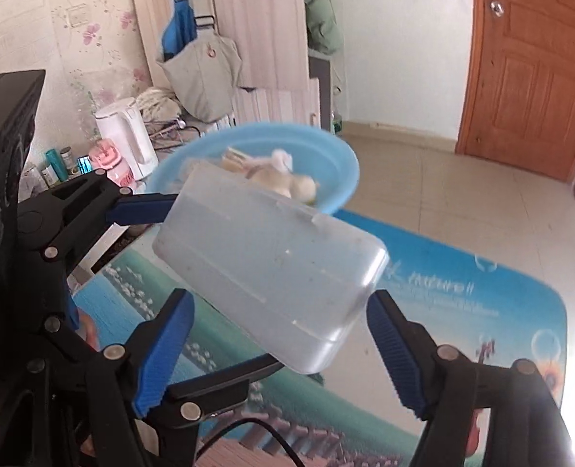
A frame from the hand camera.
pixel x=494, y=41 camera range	95.4cm
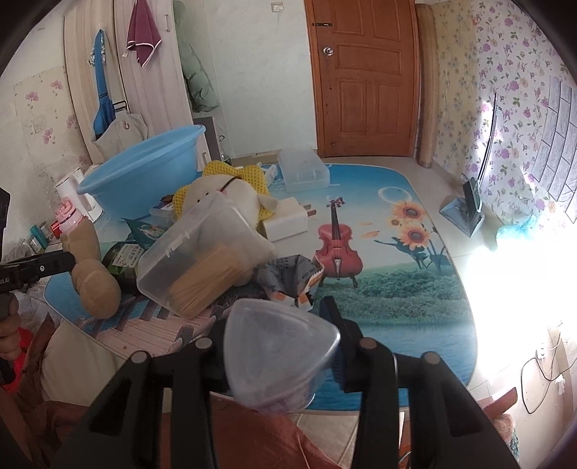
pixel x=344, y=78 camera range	122.6cm
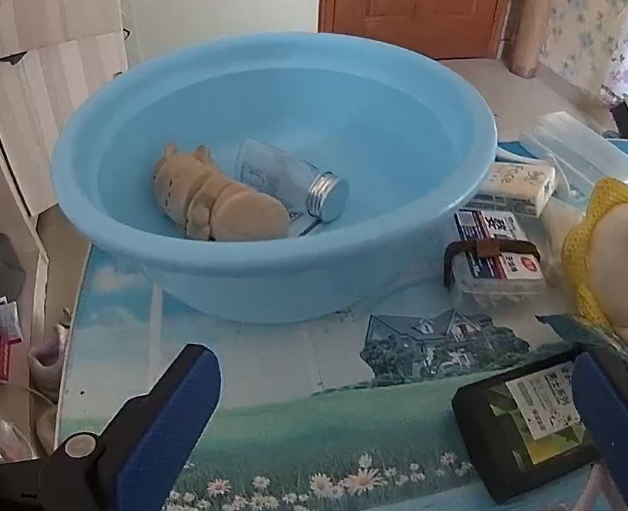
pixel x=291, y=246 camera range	16.2cm
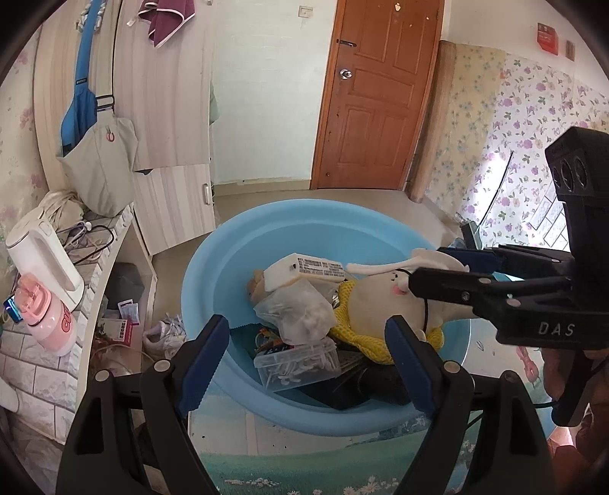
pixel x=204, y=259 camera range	18.9cm
